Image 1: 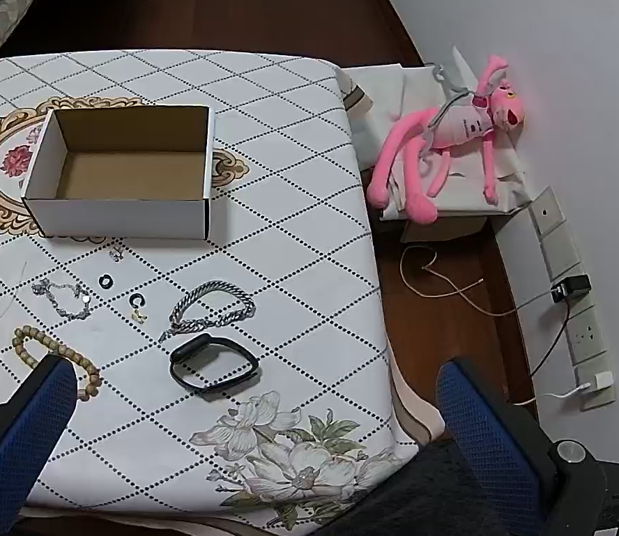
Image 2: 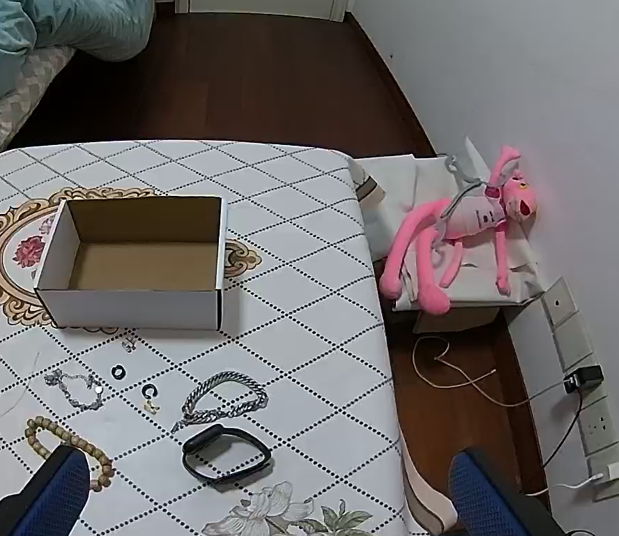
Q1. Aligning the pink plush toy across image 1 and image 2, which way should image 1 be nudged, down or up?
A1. down

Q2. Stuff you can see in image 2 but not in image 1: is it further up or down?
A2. up

